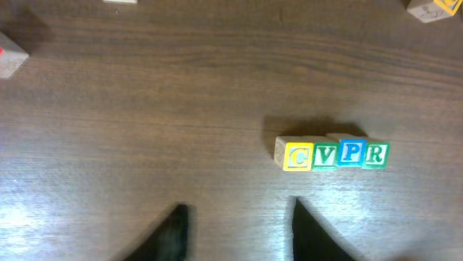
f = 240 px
the cube at pixel (x=293, y=147) lateral side vs the fingertips: right
remaining stroke from the jaw tips to the cube at pixel (x=293, y=147) (mm): 136
